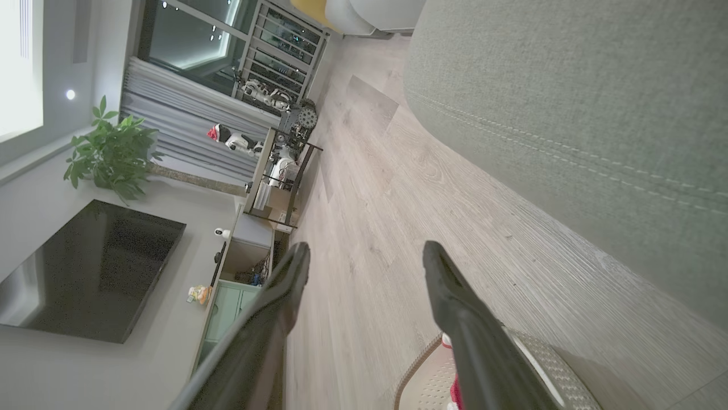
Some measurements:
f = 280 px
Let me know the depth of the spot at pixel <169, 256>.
227 cm.

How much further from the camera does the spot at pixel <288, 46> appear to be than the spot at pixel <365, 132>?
188 cm.

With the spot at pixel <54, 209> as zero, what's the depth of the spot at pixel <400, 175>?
-122 cm.

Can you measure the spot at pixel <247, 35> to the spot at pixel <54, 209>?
261 cm.

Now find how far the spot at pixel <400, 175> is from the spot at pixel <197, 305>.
187 cm.

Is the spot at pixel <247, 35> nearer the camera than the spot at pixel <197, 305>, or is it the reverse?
The spot at pixel <197, 305>.

